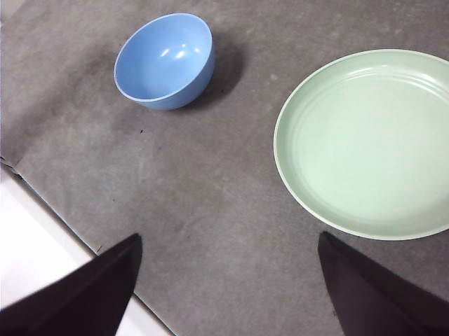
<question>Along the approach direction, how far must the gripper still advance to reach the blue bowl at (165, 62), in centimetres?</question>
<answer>36.7</answer>
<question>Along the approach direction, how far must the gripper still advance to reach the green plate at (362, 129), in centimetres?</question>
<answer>22.0</answer>
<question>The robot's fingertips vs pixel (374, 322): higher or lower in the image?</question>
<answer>Higher.</answer>
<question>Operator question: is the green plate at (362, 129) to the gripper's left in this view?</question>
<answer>No.</answer>
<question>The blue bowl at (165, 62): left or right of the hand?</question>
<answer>left</answer>
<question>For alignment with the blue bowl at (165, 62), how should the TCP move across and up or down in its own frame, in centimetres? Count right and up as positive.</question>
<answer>(-9.1, 4.8)</answer>
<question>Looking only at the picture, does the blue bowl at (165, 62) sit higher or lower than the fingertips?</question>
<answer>Higher.</answer>
